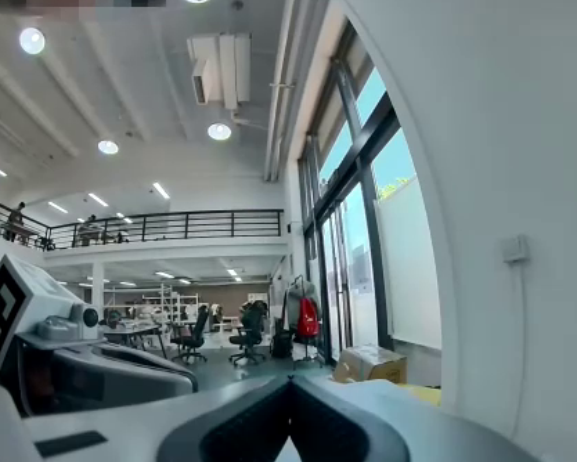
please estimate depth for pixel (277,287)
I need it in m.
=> Approx. 5.17 metres
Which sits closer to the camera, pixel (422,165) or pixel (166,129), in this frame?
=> Pixel (422,165)
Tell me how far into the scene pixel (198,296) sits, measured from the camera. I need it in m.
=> Approx. 5.30 metres
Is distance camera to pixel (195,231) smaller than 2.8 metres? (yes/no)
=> No
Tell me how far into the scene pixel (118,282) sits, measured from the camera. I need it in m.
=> Approx. 5.12 metres
